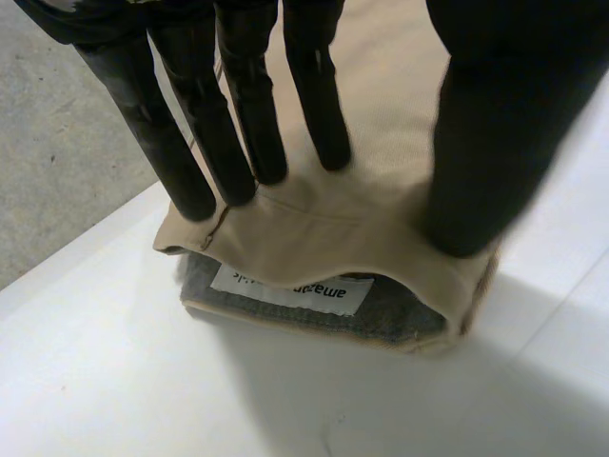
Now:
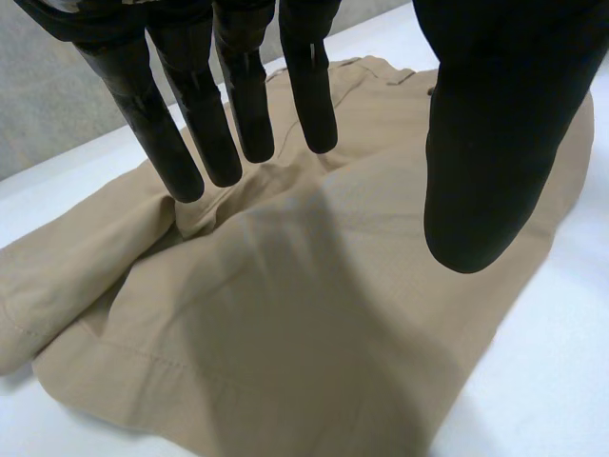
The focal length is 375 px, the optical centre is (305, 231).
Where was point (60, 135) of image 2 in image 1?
out of view
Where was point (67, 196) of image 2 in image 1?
out of view
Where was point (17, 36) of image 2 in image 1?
out of view
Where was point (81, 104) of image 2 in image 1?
out of view
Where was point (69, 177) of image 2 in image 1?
out of view
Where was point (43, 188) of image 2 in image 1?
out of view
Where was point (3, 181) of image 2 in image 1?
out of view
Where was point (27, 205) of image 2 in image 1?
out of view
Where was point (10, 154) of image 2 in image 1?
out of view
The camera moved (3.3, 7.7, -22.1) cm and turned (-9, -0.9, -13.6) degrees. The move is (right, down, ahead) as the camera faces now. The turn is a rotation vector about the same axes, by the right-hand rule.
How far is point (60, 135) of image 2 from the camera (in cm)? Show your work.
Match in image 1: out of view, so can't triangulate
Depth ≈ 69.9 cm
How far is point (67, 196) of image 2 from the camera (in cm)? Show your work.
Match in image 1: out of view, so can't triangulate
Depth ≈ 55.7 cm
